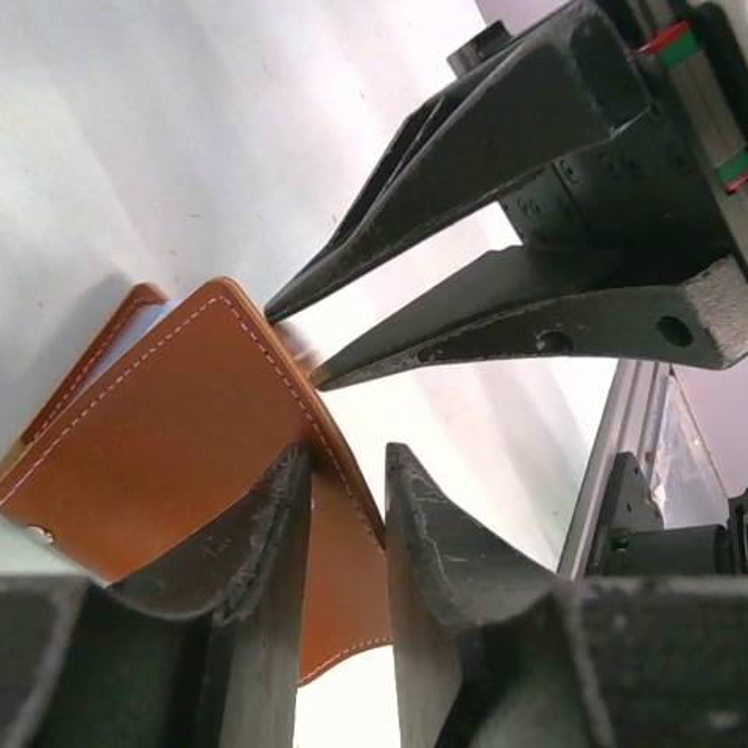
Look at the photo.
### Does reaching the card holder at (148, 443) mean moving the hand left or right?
left

